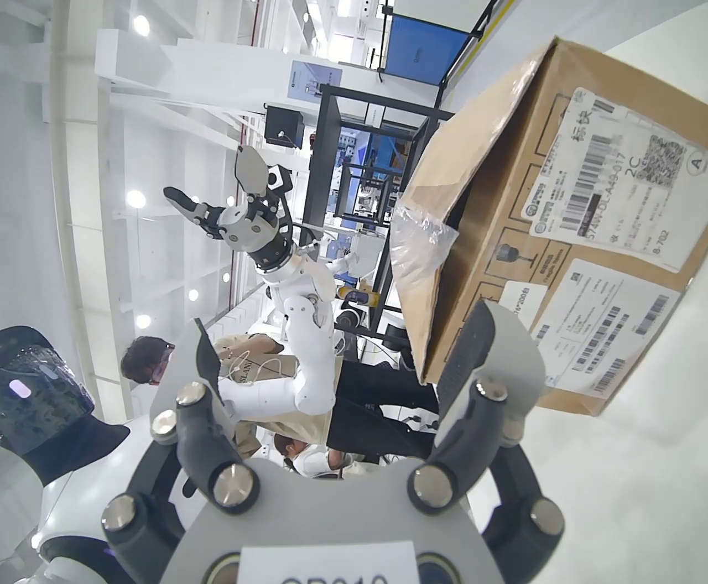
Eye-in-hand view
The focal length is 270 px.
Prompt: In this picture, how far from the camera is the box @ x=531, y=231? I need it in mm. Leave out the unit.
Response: 170

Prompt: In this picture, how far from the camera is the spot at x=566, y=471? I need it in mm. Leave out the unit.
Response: 250

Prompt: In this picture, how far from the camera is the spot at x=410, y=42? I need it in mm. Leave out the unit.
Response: 2812

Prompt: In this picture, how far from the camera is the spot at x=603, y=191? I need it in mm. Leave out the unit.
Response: 156

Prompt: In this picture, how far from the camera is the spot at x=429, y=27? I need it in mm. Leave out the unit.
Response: 2559

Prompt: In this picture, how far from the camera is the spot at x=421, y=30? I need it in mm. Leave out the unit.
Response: 2621

